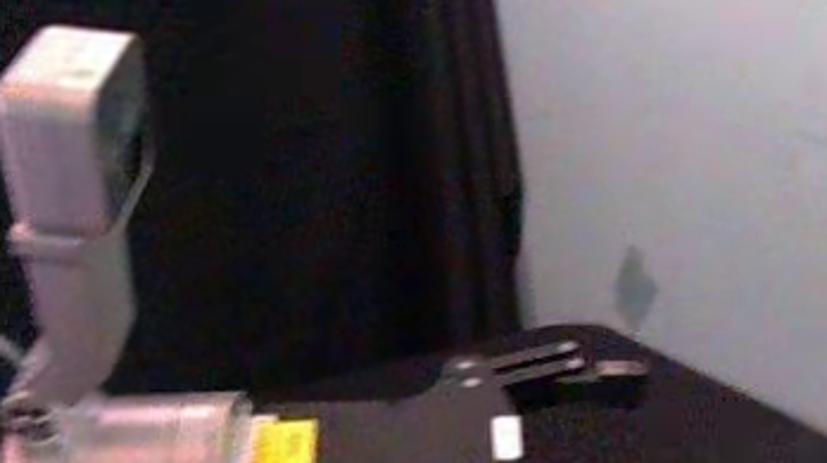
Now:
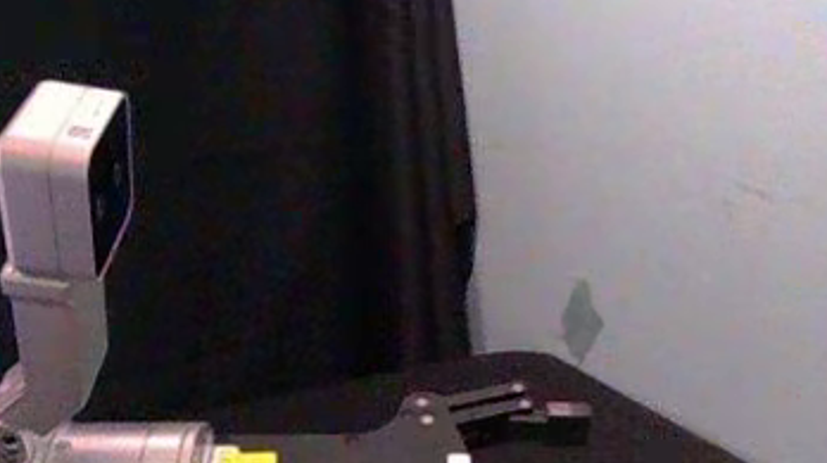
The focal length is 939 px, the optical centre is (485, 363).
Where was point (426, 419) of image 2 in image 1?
[470, 381]
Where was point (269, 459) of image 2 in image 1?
[308, 428]
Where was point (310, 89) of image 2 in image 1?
[348, 65]
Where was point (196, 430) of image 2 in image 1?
[231, 400]
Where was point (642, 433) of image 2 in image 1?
[702, 401]
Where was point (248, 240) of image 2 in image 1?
[292, 223]
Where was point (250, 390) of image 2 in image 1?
[301, 374]
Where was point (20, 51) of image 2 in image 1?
hidden
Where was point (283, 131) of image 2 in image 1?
[324, 110]
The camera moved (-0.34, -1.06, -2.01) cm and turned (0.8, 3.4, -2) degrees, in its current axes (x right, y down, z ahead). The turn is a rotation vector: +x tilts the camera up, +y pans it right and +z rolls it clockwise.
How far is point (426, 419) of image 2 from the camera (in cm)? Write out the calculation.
In image 1: (470, 381)
Lens distortion: small
With the camera's turn undone = (470, 381) rotated by (-0.8, -3.4, 2) degrees = (413, 393)
Shift in y = 393 - 419 = -26 px
Pixels from centre = 393 - 363 = 30 px
Depth = (focal length · move down - pixels from centre · move ahead) / shift = (939 · (-1.06) - 30 · (-2.01)) / (-26) = (-995.34 - (-60.3)) / (-26) = -935.04 / (-26) = 36.0 cm
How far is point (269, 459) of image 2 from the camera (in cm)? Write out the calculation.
In image 1: (308, 428)
Lens distortion: small
With the camera's turn undone = (308, 428) rotated by (-0.8, -3.4, 2) degrees = (247, 435)
Shift in y = 435 - 459 = -24 px
Pixels from centre = 435 - 363 = 72 px
Depth = (focal length · move down - pixels from centre · move ahead) / shift = (939 · (-1.06) - 72 · (-2.01)) / (-24) = (-995.34 - (-144.72)) / (-24) = -850.62 / (-24) = 35.4 cm
